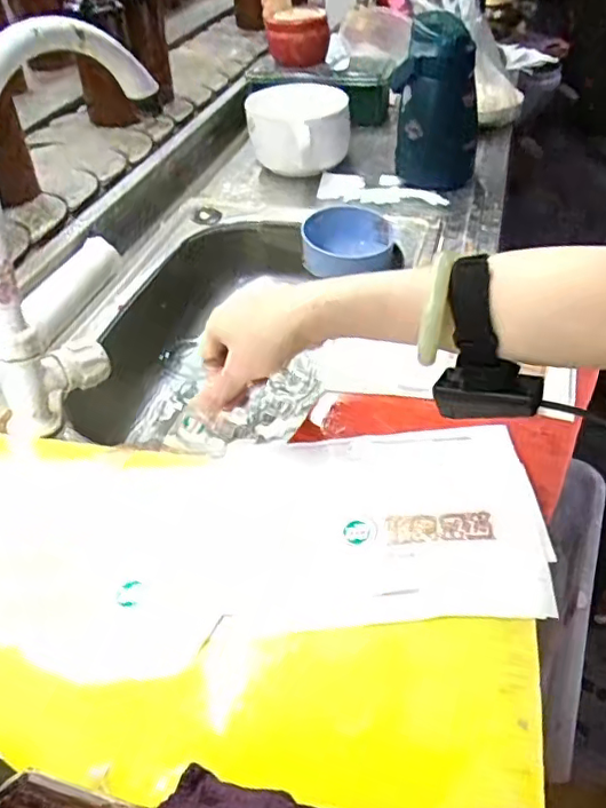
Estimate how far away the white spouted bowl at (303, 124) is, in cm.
90.3
